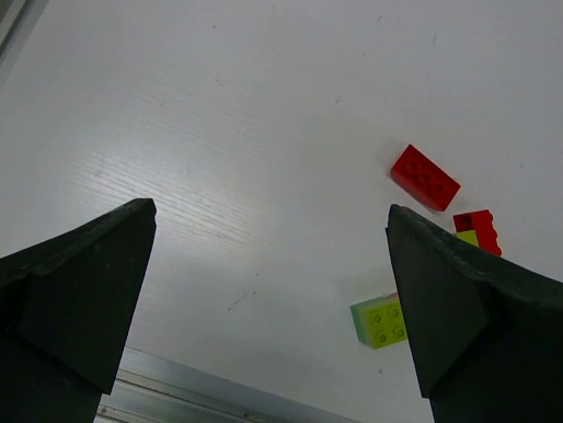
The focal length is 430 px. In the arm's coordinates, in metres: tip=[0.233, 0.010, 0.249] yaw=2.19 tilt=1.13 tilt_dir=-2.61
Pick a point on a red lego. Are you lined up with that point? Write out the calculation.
Red lego: at (413, 171)
Spot straight below the gripper: (230, 245)
Error right in the image ≈ 0.165 m
Error up in the image ≈ 0.069 m
Image right, in the arm's axes = (cos(yaw), sin(yaw)) = (cos(2.19), sin(2.19)) = (-0.580, 0.814)
Image up, in the arm's axes = (-sin(yaw), cos(yaw)) = (-0.814, -0.580)
Move = error right · image right + error up · image up = 0.165 · (-0.580, 0.814) + 0.069 · (-0.814, -0.580) = (-0.152, 0.094) m
Target = tip + move = (0.233, 0.010) + (-0.152, 0.094) = (0.081, 0.104) m
Distance to move = √((-0.152)² + 0.094²) = 0.179 m
Lined up (within 0.02 m)? 0.179 ≥ 0.02, so no
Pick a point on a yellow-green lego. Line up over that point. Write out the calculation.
Yellow-green lego: at (379, 323)
Spot straight below the gripper: (230, 245)
Error right in the image ≈ 0.120 m
Error up in the image ≈ -0.062 m
Image right, in the arm's axes = (cos(yaw), sin(yaw)) = (cos(2.19), sin(2.19)) = (-0.580, 0.814)
Image up, in the arm's axes = (-sin(yaw), cos(yaw)) = (-0.814, -0.580)
Move = error right · image right + error up · image up = 0.120 · (-0.580, 0.814) + (-0.062) · (-0.814, -0.580) = (-0.019, 0.134) m
Target = tip + move = (0.233, 0.010) + (-0.019, 0.134) = (0.214, 0.144) m
Distance to move = √((-0.019)² + 0.134²) = 0.135 m
Lined up to begin with (within 0.02 m)? 0.135 ≥ 0.02, so no
